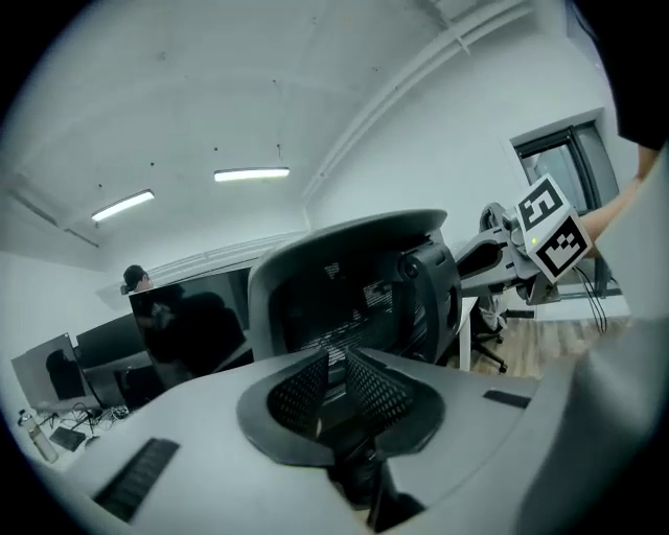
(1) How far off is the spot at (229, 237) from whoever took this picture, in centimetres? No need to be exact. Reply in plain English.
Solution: The distance from the camera to the spot at (229, 237) is 301 centimetres.
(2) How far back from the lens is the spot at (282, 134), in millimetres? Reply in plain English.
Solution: The spot at (282, 134) is at a depth of 2059 millimetres.
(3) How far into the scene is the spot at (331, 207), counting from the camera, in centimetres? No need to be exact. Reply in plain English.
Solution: From where the picture was taken, the spot at (331, 207) is about 342 centimetres away.
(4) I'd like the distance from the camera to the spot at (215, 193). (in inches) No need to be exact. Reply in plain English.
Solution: Along the camera's viewing axis, the spot at (215, 193) is 106 inches out.
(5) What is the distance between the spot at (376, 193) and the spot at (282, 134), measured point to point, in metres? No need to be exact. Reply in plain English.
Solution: The estimated distance from the spot at (282, 134) to the spot at (376, 193) is 1.87 metres.
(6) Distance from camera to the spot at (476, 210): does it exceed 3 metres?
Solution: Nope.
